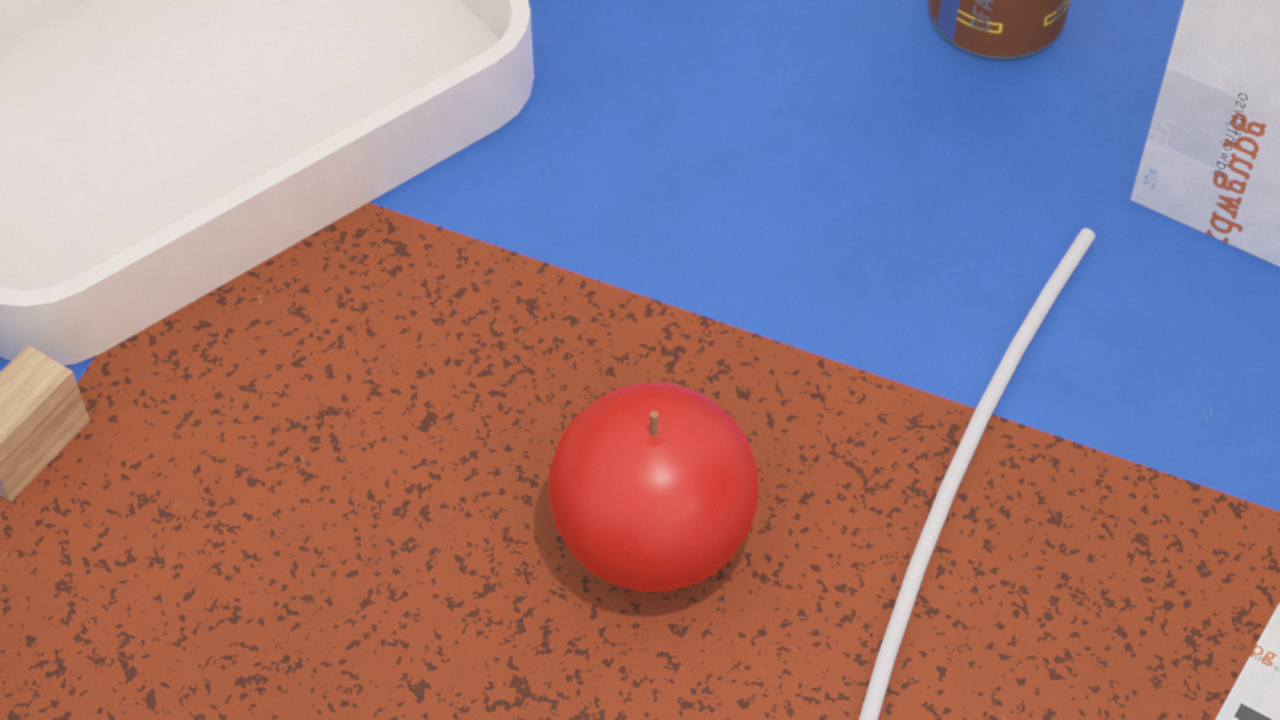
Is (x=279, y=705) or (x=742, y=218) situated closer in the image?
(x=279, y=705)

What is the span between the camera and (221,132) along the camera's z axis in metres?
0.835

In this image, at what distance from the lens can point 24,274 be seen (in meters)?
0.797

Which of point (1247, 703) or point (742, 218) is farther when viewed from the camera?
point (742, 218)

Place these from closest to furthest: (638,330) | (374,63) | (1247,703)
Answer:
(1247,703), (638,330), (374,63)

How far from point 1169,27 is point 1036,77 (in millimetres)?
60

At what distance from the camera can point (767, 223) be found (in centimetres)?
81.5

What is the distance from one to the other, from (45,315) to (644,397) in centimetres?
20.8

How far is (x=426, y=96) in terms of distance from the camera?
0.803 meters

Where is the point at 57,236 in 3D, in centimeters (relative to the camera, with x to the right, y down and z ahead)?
(-20.7, -4.4, 80.7)

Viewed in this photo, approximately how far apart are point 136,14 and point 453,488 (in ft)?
0.821

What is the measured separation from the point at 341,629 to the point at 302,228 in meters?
0.160

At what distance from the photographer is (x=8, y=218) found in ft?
2.663

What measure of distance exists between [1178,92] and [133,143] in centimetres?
37.3

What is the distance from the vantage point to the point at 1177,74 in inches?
30.06

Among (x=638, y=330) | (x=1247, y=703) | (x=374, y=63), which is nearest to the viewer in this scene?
(x=1247, y=703)

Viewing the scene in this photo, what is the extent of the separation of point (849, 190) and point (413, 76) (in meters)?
0.169

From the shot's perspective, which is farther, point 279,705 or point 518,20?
point 518,20

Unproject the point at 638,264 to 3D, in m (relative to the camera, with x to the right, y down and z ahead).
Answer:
(-0.001, -0.034, 0.805)

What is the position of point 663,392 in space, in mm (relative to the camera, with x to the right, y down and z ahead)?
(7, 10, 702)

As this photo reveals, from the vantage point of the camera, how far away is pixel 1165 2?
34.61 inches

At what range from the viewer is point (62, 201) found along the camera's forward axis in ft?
2.678

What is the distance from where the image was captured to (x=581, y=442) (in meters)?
0.695
